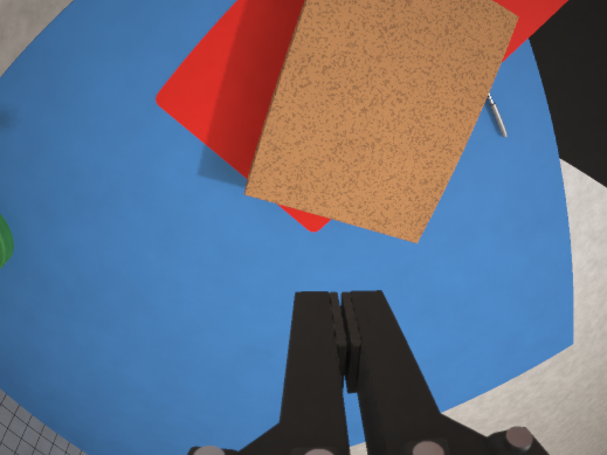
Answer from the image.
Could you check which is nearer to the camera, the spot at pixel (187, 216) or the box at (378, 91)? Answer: the box at (378, 91)
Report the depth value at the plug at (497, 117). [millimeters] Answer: 321 millimeters
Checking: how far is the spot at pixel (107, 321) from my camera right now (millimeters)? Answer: 425 millimeters
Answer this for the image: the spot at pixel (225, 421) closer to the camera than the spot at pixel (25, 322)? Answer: no
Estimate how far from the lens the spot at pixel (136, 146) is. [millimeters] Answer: 325 millimeters
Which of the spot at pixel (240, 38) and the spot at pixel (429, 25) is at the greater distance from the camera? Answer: the spot at pixel (240, 38)
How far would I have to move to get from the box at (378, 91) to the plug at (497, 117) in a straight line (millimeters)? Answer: 140 millimeters
